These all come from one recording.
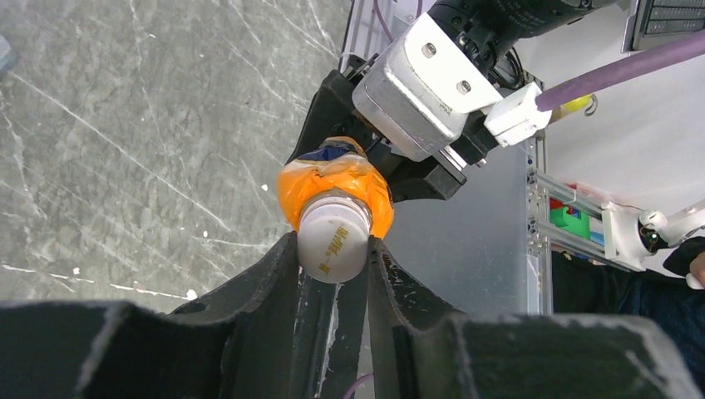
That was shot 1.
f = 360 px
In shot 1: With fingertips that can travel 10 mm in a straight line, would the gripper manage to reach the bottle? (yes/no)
no
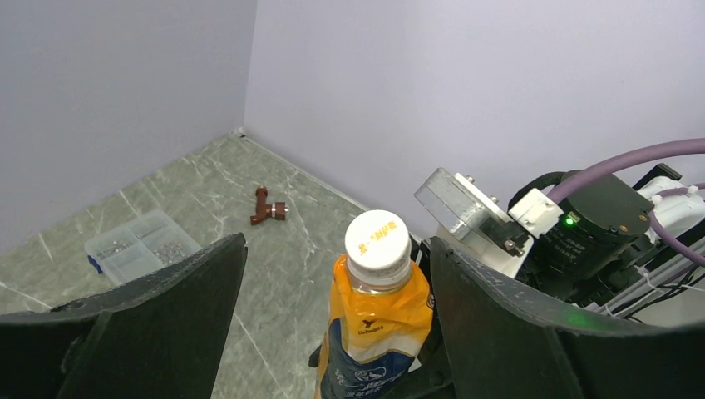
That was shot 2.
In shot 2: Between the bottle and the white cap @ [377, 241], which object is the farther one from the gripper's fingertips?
bottle
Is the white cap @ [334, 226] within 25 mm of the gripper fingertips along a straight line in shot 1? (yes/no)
yes
